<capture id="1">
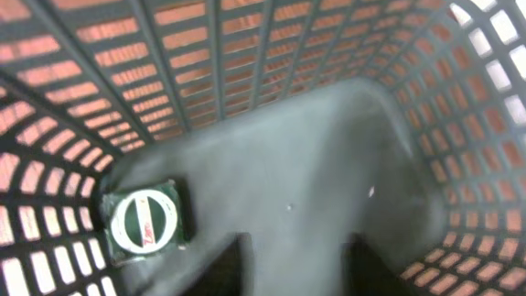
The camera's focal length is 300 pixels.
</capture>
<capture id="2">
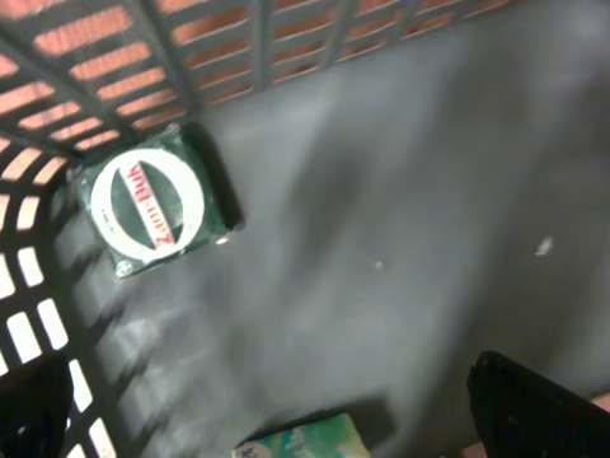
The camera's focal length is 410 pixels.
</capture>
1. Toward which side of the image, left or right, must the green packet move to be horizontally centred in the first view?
right
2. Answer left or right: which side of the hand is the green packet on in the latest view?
left
